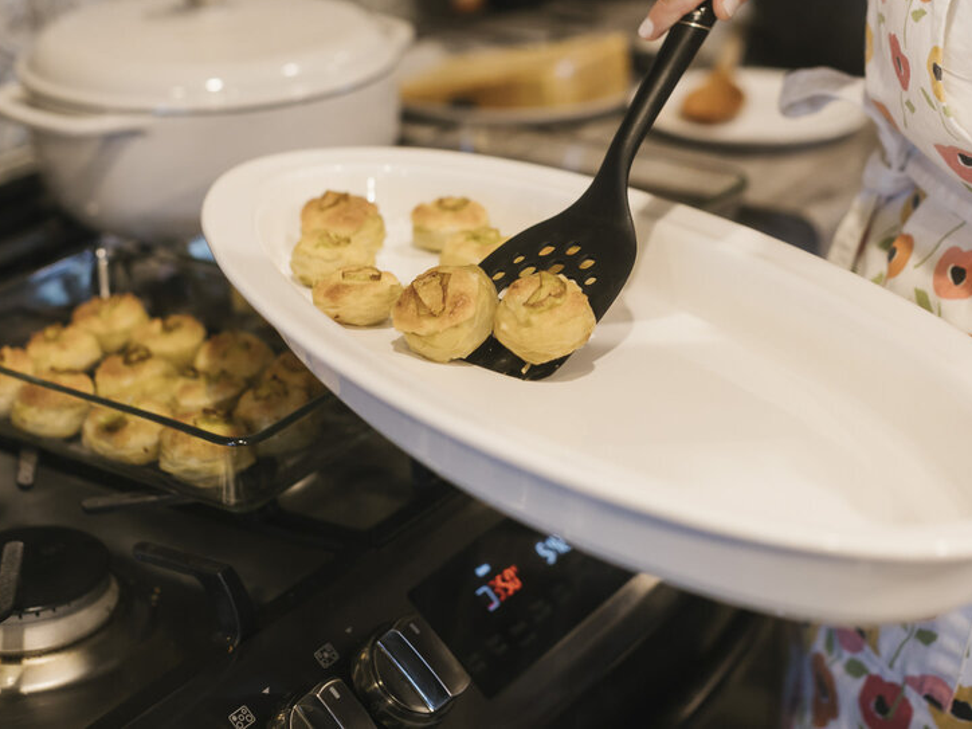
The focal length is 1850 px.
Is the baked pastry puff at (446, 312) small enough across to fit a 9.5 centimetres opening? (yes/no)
yes
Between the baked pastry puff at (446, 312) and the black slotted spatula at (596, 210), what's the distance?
About 11.3 centimetres.
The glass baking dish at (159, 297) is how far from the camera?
Close to 108.4 centimetres.
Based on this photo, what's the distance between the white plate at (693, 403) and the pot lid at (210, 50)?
40.7 centimetres
